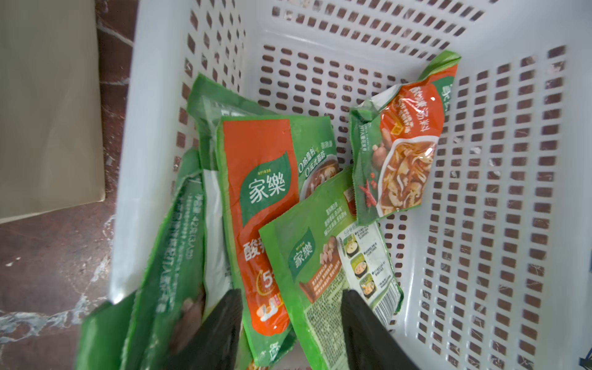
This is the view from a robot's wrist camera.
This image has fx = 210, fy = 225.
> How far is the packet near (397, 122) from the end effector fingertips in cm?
17.3
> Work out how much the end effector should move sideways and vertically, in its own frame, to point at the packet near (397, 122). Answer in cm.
9.8 to the right / 4.8 up
